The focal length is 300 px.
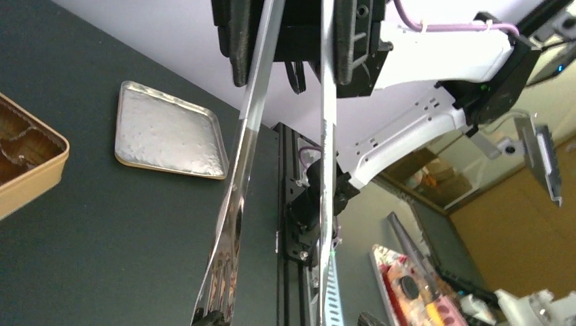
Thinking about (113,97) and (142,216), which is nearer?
(142,216)

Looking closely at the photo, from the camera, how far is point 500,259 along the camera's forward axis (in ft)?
9.562

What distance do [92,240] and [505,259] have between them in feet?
11.677

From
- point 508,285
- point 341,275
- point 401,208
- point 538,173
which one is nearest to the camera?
point 341,275

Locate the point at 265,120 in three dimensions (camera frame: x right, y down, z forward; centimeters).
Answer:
(-6.8, -12.3, 80.5)

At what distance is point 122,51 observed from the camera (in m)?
0.586

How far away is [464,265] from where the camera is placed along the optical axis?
2.948 m

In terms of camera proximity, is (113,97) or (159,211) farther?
(113,97)

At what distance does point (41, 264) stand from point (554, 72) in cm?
83.3

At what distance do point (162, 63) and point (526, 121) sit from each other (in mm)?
816

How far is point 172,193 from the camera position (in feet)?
1.443

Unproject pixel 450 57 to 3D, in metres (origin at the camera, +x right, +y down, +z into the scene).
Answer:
(0.180, -0.122, 0.331)

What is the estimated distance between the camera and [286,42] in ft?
0.645

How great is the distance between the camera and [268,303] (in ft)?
1.375

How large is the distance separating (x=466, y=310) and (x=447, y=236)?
2.720m

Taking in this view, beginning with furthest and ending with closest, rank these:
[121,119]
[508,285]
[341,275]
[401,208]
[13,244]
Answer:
[508,285], [401,208], [341,275], [121,119], [13,244]

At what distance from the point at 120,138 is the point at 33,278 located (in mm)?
219

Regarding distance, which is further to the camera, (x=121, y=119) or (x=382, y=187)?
(x=382, y=187)

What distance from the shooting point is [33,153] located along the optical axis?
1.079 ft

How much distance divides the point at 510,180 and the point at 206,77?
3.585 meters

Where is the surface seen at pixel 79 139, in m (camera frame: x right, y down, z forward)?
(-0.288, -0.036, 0.400)

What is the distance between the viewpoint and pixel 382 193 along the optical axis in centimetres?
92.4

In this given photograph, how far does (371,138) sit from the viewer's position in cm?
47.6
